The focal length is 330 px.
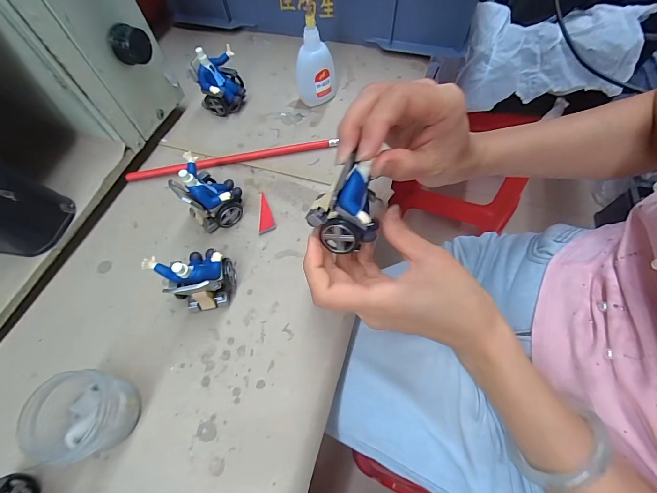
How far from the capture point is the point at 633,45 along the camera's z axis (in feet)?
1.719

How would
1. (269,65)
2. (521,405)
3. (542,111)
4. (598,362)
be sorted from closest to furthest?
(521,405)
(598,362)
(269,65)
(542,111)

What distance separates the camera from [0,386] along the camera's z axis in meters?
0.257

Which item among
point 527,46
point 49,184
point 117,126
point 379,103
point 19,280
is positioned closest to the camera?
point 379,103

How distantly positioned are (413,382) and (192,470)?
0.195 metres

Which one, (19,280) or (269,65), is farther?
(269,65)

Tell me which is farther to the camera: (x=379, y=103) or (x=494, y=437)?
(x=494, y=437)

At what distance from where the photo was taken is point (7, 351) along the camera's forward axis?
26.9 centimetres

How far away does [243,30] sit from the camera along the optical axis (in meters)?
0.459

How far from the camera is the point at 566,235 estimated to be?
35.2 cm

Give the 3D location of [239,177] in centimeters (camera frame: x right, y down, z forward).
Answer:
(-9.4, -7.2, 34.4)

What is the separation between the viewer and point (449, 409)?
1.001 feet

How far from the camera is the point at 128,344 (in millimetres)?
271

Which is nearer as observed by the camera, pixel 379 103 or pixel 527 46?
pixel 379 103

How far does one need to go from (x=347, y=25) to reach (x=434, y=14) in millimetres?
107

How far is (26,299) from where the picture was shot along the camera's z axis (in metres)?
0.281

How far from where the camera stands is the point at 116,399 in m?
0.230

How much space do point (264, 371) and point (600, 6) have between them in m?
0.777

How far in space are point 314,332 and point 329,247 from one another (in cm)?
8.2

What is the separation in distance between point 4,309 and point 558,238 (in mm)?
524

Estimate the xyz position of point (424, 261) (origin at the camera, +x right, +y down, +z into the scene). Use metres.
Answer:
(0.064, 0.010, 0.220)

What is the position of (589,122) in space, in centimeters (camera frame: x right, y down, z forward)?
(23.2, -11.0, 29.1)

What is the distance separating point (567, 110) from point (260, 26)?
0.612 meters
